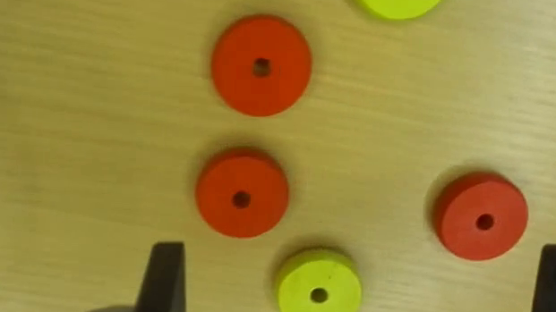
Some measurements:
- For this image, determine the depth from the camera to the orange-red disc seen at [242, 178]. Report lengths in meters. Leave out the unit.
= 0.256
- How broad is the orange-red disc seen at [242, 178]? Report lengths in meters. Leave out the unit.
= 0.037
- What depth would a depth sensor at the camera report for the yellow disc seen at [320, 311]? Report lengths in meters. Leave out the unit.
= 0.281
